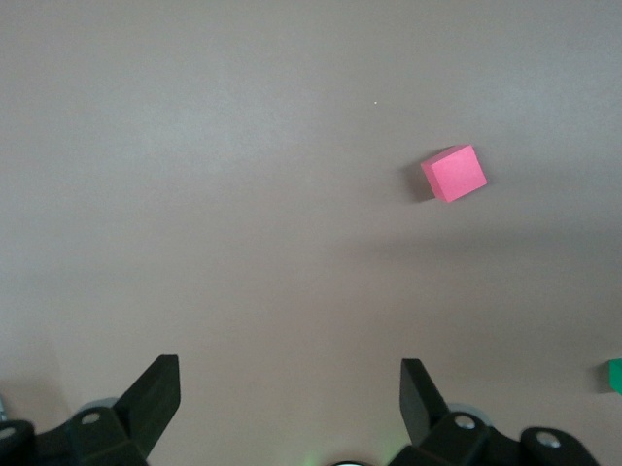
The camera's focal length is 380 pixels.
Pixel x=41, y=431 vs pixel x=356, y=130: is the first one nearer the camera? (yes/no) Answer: No
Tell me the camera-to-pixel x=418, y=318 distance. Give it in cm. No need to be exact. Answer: Around 63 cm
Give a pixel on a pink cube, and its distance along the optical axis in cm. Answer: x=454, y=174, 51 cm
